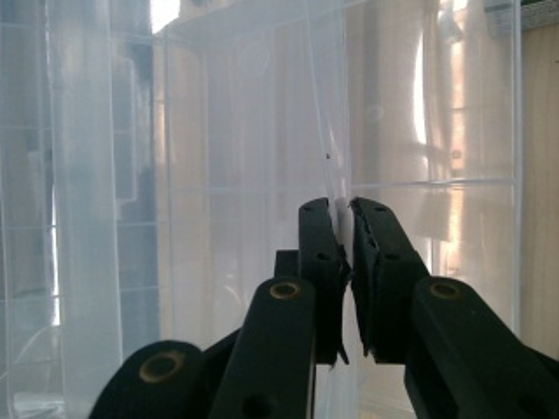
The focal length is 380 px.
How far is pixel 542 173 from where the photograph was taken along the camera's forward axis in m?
0.231

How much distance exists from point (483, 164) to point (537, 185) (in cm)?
3.5

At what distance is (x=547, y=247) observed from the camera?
232 mm

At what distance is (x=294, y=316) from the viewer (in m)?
0.067

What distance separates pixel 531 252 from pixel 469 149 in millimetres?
79

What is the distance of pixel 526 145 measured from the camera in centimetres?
23.6

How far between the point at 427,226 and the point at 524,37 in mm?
137

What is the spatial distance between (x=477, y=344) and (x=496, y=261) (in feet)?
0.737

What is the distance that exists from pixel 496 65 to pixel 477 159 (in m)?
0.063

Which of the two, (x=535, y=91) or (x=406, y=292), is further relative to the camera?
(x=535, y=91)

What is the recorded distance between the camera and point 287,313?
0.224 feet

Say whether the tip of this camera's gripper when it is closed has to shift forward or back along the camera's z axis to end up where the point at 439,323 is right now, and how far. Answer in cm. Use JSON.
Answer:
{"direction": "back", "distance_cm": 5.0}

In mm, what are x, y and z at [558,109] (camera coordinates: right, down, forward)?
(174, -63, 225)

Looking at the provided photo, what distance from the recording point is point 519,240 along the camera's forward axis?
238 millimetres

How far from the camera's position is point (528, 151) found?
0.235m

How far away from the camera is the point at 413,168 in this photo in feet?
0.868

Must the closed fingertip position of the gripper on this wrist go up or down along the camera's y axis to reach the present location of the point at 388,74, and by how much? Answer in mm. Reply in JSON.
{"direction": "up", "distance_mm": 106}

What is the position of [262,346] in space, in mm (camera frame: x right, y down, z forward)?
(-3, 22, 61)

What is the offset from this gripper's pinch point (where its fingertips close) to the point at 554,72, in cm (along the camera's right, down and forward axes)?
(15.5, -9.3, 11.2)

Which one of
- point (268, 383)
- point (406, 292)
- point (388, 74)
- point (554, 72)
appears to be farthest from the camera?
point (388, 74)

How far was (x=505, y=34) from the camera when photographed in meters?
0.235

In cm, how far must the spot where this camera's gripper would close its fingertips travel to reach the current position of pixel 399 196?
17.4

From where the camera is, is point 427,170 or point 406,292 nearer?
point 406,292

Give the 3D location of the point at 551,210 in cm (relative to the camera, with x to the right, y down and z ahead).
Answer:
(17.3, 0.1, 23.0)

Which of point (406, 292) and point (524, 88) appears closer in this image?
point (406, 292)

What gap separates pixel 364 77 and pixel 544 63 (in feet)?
0.381

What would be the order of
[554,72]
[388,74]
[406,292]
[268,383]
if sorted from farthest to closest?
[388,74]
[554,72]
[406,292]
[268,383]
